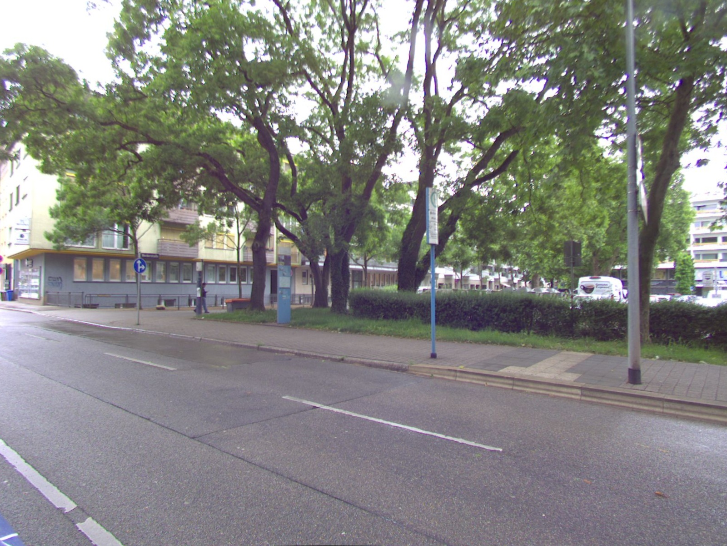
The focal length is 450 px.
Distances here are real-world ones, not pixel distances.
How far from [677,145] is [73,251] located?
113ft

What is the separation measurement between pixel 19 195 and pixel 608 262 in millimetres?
60146

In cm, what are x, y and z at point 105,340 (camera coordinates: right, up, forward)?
(-749, -191, 1265)

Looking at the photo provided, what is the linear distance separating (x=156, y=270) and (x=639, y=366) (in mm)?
36796

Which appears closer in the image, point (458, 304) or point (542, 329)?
point (542, 329)

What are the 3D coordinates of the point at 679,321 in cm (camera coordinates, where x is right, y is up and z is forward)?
(773, -115, 1172)

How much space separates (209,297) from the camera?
136 ft

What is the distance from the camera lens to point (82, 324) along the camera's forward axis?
730 inches

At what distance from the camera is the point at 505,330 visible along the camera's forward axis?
14.1 m

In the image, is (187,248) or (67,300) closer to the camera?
(67,300)

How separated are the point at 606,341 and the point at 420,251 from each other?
33.8 ft

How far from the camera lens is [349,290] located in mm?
20686

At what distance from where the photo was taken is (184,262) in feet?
129

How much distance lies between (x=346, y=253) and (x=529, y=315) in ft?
29.1

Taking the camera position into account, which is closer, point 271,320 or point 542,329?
point 542,329

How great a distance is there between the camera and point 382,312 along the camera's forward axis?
16.7m

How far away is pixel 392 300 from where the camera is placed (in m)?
16.4

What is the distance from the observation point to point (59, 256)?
31243 millimetres

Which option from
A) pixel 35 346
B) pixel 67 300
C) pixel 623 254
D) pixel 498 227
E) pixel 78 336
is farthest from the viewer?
pixel 623 254

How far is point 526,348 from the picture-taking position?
34.4ft

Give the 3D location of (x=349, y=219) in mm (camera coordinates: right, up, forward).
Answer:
(-652, 2290, 19945)

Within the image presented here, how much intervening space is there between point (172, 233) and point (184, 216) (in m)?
1.86

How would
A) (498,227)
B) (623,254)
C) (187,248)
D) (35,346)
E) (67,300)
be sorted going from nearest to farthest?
(35,346), (498,227), (67,300), (187,248), (623,254)
